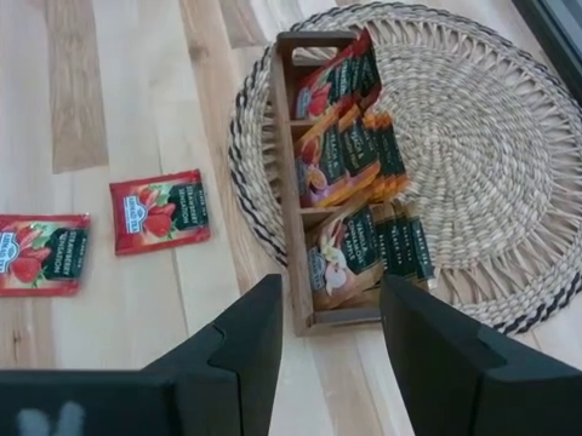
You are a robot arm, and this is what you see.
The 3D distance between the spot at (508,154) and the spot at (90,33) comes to 44cm.
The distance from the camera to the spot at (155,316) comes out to 30cm.
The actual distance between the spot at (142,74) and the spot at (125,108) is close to 4cm.
